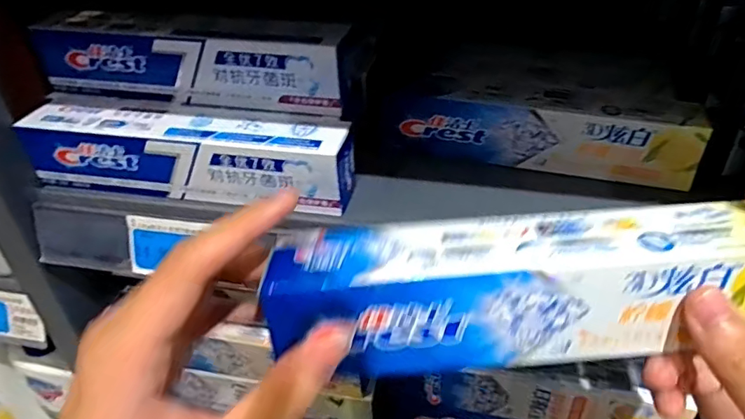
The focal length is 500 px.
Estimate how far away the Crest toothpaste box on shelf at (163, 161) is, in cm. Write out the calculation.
Endpoints: (13, 130), (353, 168)
Physical size ≈ 22.4 cm
Size in the image = √((353 - 13)² + (168 - 130)²) = 342 px
Depth = focal length · physical size / size in the image = 500 · 22.4 / 342 = 32.7 cm
